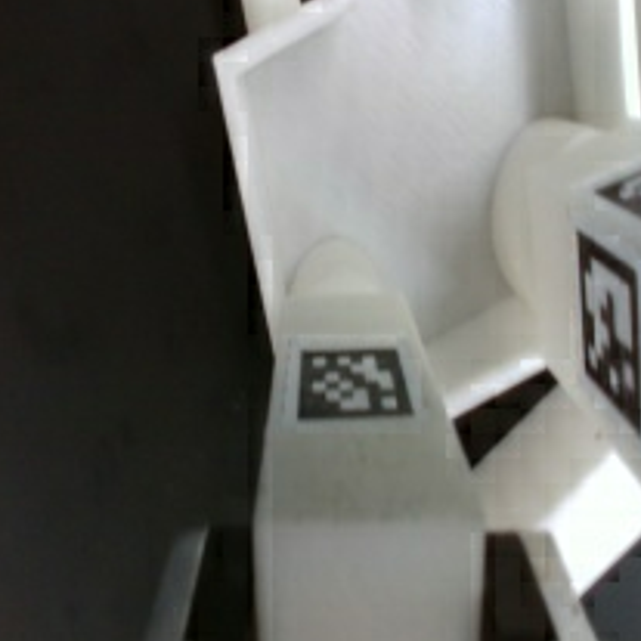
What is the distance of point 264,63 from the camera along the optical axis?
0.474ft

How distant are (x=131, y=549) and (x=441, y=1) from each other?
0.466ft

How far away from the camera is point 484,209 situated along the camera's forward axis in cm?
15.6

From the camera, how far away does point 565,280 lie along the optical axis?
0.388 feet

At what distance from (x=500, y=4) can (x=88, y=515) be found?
0.527 ft

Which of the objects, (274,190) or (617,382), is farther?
(274,190)

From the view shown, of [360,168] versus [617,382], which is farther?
[360,168]

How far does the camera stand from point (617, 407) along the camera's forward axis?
10.3 centimetres

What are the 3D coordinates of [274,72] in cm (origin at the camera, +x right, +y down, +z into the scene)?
(-1.4, -4.2, 14.5)

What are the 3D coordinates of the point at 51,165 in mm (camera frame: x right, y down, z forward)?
(-80, -26, 147)

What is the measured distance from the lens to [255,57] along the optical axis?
121mm

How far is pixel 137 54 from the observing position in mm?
143

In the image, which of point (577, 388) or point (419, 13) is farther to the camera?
point (419, 13)

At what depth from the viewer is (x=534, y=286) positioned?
13.7 cm

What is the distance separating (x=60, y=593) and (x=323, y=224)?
0.377 ft

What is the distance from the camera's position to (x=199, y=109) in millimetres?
146

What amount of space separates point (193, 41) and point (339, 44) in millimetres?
43

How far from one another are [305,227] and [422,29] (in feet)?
0.16

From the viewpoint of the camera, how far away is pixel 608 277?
99mm

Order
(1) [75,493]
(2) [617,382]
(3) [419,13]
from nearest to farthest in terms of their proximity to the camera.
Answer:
(2) [617,382]
(3) [419,13]
(1) [75,493]

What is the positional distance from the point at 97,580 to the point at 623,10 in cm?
19.2

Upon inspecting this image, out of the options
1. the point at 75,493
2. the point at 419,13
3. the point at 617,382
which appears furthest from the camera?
the point at 75,493

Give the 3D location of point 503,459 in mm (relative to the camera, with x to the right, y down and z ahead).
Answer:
(62, 27, 167)
